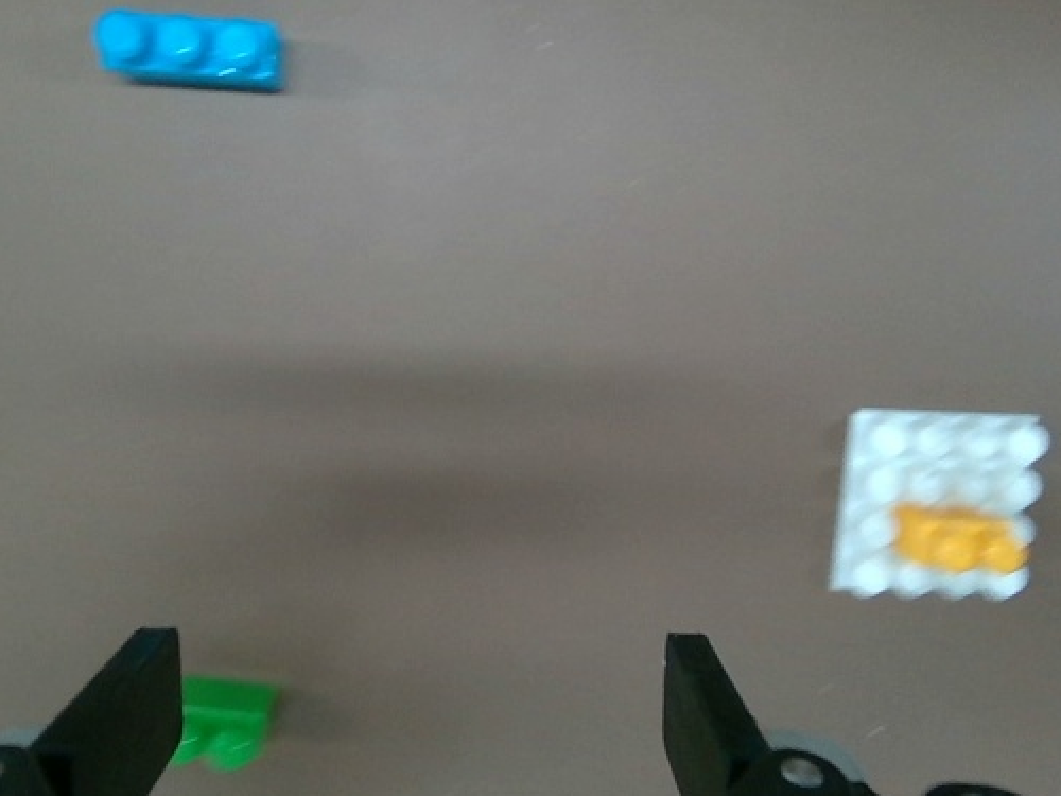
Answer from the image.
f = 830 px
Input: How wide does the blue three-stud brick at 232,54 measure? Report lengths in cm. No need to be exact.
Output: 4 cm
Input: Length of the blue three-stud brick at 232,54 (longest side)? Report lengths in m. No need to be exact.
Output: 0.10 m
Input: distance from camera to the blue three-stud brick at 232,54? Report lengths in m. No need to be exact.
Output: 0.46 m
